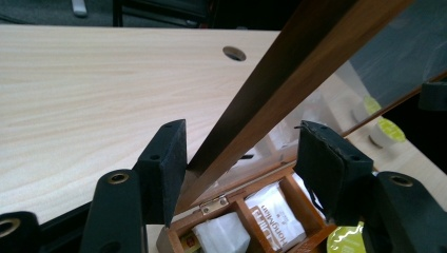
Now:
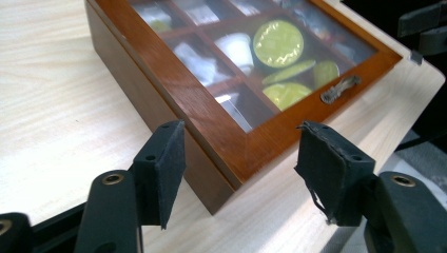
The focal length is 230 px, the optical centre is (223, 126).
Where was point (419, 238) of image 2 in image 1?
on the gripper
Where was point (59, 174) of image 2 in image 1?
out of view
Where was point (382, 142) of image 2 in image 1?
out of view
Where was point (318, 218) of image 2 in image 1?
out of view
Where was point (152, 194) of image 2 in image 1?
on the gripper
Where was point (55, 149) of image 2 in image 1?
out of view
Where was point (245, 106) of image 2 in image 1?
out of view
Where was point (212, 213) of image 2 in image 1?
out of view
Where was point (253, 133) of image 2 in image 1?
out of view
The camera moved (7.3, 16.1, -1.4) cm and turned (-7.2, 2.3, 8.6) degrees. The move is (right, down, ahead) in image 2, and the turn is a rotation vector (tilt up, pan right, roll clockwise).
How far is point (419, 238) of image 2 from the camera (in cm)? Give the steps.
Same point in image 1: it moves with the camera, so can't triangulate
Depth ≈ 4.6 cm
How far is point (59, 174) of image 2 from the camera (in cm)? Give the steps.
Same point in image 1: out of view, so can't triangulate
Depth ≈ 14.9 cm
